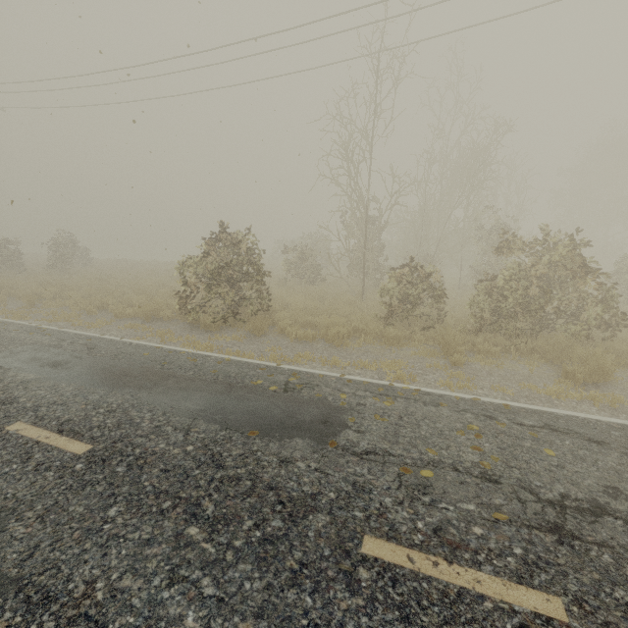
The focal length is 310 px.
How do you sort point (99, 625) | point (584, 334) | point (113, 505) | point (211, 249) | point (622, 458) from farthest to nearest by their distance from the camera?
1. point (211, 249)
2. point (584, 334)
3. point (622, 458)
4. point (113, 505)
5. point (99, 625)

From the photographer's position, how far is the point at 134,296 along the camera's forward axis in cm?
1417

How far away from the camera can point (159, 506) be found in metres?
3.14

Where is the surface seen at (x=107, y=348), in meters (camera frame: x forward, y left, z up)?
(7.66, 5.04, -0.85)

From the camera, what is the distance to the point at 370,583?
2.48 metres

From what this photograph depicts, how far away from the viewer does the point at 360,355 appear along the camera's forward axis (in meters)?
8.11

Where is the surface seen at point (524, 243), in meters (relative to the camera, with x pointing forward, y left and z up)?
(9.36, -6.27, 2.09)

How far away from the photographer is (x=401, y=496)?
333cm

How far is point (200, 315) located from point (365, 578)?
9.20 m

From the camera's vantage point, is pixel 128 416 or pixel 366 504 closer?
pixel 366 504

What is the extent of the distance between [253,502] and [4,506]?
246 centimetres

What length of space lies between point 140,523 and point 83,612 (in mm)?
720

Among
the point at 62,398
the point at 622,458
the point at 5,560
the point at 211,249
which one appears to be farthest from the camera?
the point at 211,249

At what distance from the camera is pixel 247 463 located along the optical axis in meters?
3.76

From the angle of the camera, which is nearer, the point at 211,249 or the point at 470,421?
the point at 470,421

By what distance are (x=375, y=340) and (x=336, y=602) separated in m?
7.27

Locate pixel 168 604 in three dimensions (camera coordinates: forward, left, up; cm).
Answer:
(231, 107, -214)

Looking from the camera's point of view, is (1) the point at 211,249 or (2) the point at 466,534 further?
(1) the point at 211,249

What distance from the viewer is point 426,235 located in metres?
16.9

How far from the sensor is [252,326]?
977cm

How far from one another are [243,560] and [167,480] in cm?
135

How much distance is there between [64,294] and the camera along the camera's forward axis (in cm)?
1430
